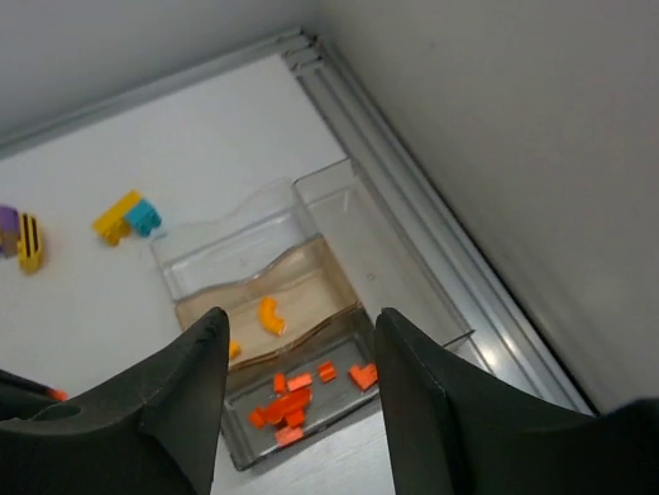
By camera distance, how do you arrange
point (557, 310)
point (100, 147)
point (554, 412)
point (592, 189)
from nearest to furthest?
point (554, 412) → point (592, 189) → point (557, 310) → point (100, 147)

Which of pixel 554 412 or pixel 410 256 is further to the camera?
pixel 410 256

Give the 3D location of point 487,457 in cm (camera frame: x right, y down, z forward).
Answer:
(1.9, 2.5, 5.9)

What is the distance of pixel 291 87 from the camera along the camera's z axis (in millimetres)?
670

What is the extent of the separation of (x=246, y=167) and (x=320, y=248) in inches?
6.82

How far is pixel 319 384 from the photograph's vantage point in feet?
1.62

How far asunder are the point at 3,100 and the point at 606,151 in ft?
2.27

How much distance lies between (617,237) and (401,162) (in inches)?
11.54

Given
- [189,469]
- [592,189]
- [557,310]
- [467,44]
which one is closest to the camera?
[189,469]

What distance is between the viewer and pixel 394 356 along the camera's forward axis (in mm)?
115

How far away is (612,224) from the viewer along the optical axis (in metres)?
0.40

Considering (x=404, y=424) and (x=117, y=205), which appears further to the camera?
(x=117, y=205)

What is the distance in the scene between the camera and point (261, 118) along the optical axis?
64.5 cm

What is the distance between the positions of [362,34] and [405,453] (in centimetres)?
63.2

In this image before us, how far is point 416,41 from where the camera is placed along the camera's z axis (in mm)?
540

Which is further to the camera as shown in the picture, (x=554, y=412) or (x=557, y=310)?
(x=557, y=310)

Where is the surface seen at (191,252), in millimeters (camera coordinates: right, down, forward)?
(-156, 6, 555)

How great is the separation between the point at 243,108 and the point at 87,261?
10.86 inches

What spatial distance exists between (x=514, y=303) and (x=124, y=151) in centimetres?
50.9

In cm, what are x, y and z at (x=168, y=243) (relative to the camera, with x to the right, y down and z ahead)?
(-18.4, -0.4, 56.2)

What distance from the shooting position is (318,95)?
2.239 feet

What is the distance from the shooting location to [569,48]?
36.6 cm

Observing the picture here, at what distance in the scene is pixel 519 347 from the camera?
0.53 meters
